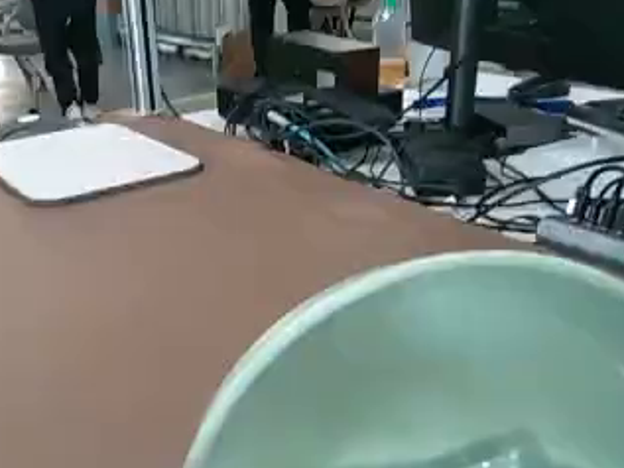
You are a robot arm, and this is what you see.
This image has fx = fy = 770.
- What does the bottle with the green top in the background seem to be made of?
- It seems to be made of clear plastic.
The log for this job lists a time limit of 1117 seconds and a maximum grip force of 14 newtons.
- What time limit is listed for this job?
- The time limit listed is 1117 seconds.
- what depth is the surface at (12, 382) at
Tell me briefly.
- Depth: 525 mm.
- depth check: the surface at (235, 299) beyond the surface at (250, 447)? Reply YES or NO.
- YES
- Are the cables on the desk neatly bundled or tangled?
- They are tangled together in a messy pile.
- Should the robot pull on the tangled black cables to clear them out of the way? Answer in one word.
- No
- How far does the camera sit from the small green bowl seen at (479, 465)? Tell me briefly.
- Roughly 185 mm from the viewpoint.
